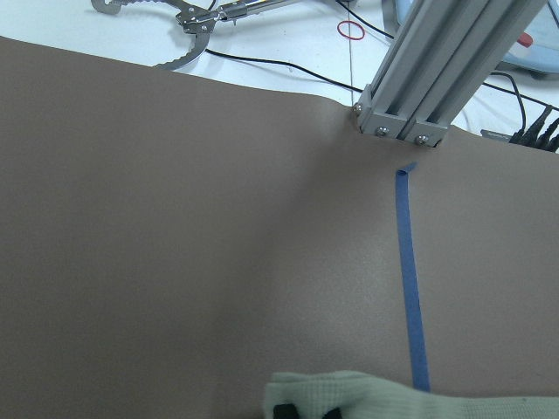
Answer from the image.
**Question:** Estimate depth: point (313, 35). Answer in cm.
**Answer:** 55.3

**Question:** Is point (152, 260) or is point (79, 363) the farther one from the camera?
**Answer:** point (152, 260)

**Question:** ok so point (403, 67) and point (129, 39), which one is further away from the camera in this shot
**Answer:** point (129, 39)

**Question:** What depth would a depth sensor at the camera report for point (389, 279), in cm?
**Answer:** 25.9

